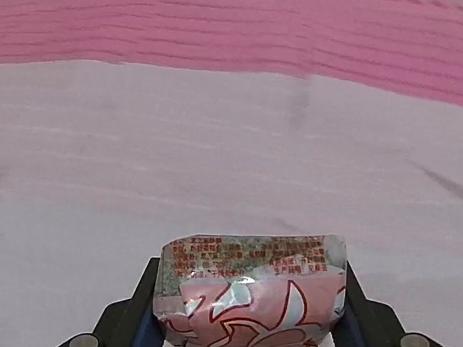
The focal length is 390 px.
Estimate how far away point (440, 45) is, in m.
0.30
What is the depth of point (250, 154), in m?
0.23
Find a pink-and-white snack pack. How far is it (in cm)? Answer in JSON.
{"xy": [252, 290], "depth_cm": 9.3}
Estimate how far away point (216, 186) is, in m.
0.21
